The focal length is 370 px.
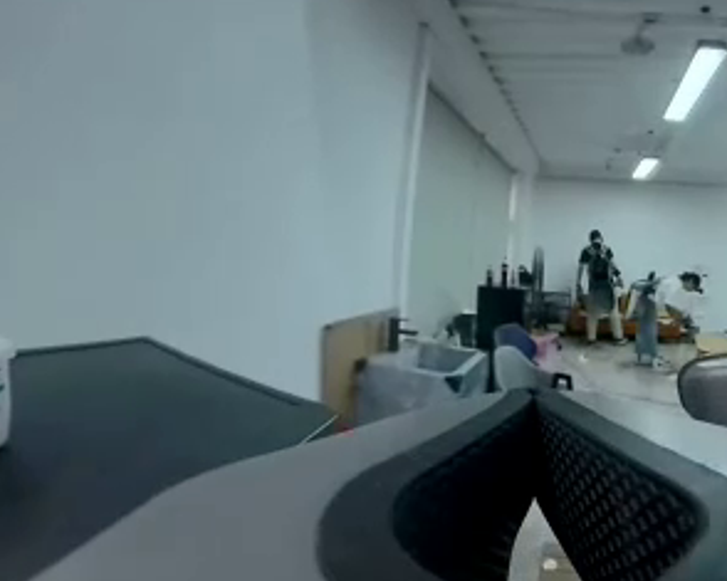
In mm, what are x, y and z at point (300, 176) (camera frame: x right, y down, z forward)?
(-251, -416, 1447)

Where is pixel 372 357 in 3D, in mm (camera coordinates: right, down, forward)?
(37, 334, 1983)

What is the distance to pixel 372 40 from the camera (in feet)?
5.239

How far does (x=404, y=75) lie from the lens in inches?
74.99

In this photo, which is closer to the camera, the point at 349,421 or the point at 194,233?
the point at 194,233

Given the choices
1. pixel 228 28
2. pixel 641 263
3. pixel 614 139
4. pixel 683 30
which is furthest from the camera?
pixel 641 263

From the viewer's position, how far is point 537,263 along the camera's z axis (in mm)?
3779

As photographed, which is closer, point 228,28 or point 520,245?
point 228,28

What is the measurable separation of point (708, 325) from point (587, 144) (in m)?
2.742

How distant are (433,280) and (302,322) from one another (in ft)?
5.188

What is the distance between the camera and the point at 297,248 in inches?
59.15

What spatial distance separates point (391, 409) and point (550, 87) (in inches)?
115.21

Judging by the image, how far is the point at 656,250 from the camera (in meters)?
3.391

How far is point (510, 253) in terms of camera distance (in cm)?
428.6

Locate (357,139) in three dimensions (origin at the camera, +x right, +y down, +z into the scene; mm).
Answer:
(-58, -675, 1680)

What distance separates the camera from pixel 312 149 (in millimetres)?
1466

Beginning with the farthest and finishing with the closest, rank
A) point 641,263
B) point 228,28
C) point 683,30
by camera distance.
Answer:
point 641,263, point 683,30, point 228,28

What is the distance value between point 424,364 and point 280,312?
95.9 cm

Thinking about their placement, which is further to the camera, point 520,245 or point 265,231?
point 520,245

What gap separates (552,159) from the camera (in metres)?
3.741

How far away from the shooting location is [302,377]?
63.92 inches

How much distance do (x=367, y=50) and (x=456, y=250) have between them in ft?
6.683

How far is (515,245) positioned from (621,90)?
2.280m
